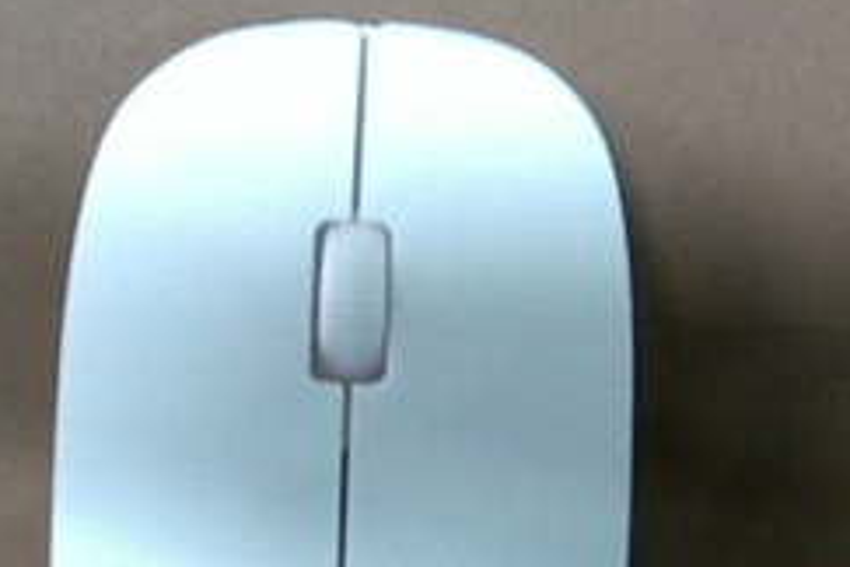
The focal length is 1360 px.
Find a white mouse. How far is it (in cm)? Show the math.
Position in the image: (351, 351)
Endpoints: (57, 491), (627, 491)
Size in the image = 627 - 57 = 570 px
Real size: about 5.9 cm
Depth = focal length * real size / size in the image = 1360 * 5.9 / 570 = 14.1 cm
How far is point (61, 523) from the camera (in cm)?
14.0
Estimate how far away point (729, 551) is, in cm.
16.2
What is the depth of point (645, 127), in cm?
15.5
